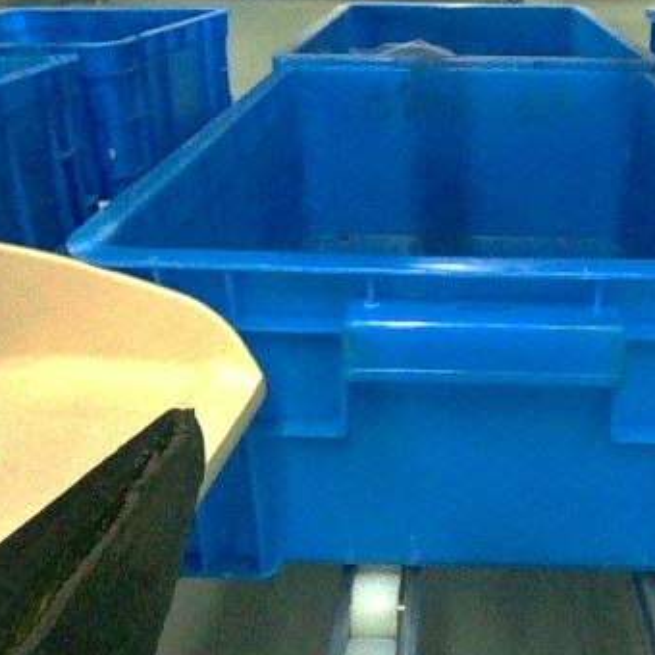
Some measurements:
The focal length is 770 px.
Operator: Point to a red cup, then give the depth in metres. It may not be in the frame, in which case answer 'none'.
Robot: none
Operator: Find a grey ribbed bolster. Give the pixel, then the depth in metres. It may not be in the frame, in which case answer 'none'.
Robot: none
